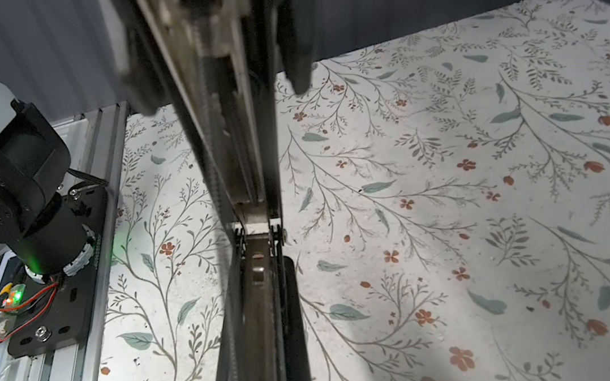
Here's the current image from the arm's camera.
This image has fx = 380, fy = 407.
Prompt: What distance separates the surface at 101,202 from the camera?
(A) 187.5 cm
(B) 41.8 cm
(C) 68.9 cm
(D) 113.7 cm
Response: (B)

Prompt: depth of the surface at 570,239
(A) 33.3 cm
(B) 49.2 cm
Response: (A)

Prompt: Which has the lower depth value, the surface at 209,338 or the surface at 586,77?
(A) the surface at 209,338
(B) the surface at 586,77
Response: (A)

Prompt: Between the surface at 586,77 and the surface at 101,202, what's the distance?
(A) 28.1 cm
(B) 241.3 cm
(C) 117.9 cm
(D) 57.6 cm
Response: (D)

